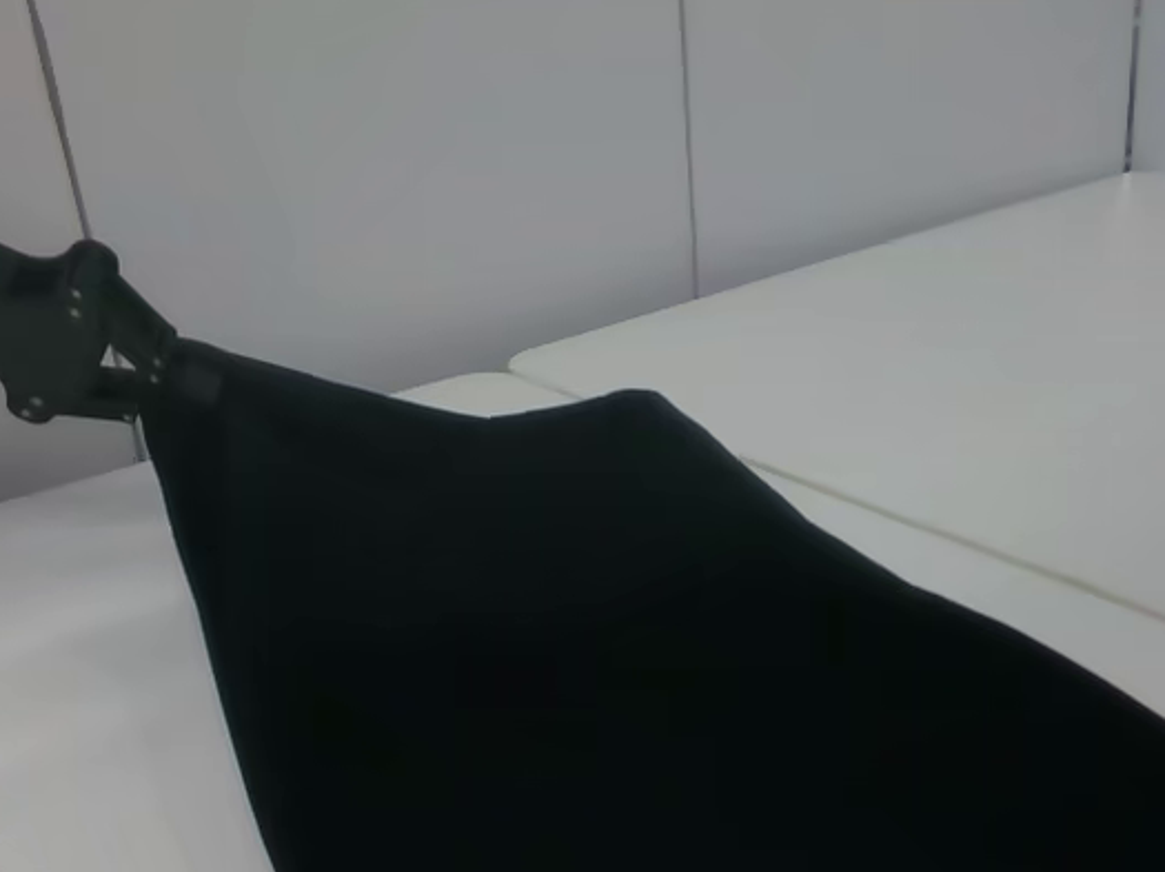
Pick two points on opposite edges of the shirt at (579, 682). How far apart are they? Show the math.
Actual size ≈ 28.9 cm
Endpoints: (216, 682), (1103, 682)
Size in the image = 1103 - 216 = 887 px
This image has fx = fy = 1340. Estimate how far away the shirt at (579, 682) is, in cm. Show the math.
Depth = focal length * actual size / size in the image = 1340 * 28.9 / 887 = 43.7 cm
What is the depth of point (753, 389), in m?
0.71
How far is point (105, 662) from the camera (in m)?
0.52
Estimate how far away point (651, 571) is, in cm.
50.7
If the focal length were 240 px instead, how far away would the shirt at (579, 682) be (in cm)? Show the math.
Depth = focal length * actual size / size in the image = 240 * 28.9 / 887 = 7.8 cm
